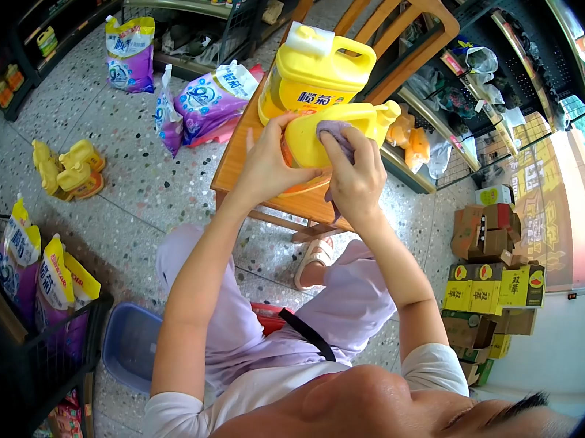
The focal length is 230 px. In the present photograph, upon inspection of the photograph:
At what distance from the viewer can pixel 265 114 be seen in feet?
1.480

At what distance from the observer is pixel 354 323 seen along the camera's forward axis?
48.6 centimetres

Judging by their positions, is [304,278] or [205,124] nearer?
[205,124]

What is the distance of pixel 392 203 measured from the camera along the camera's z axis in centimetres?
112.8

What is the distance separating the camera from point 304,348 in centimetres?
45.3

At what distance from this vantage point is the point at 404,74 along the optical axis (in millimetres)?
435

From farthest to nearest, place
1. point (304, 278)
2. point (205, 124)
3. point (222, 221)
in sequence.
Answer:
point (304, 278), point (205, 124), point (222, 221)

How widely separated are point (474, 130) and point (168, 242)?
1.417 metres

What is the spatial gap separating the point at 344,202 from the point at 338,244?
0.730m

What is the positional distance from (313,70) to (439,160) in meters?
1.093

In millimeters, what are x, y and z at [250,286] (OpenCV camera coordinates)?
(-164, 261, 836)

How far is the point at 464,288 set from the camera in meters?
1.118

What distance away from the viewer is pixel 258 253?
86.8cm

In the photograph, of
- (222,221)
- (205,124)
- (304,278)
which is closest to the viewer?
(222,221)

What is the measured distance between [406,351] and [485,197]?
2.074 meters

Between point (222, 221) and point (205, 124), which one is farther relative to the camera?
point (205, 124)

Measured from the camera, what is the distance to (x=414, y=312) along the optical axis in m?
0.305

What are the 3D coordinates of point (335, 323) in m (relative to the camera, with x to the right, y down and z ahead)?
(0.106, 0.259, 0.505)

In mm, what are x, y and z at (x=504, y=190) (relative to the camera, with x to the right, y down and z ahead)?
(1881, -270, 1306)

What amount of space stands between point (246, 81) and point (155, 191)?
1.811 ft

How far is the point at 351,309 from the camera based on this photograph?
0.499 meters

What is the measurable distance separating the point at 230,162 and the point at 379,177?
0.323 metres
